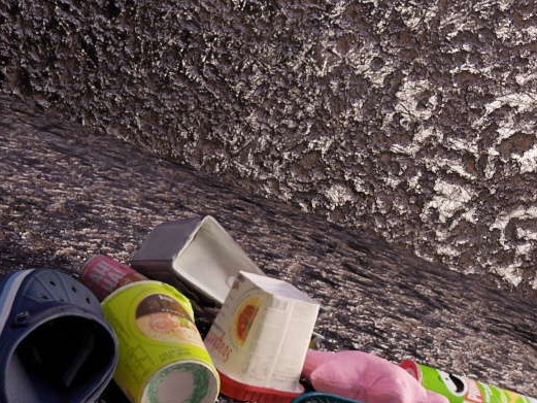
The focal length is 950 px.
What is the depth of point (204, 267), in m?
1.166
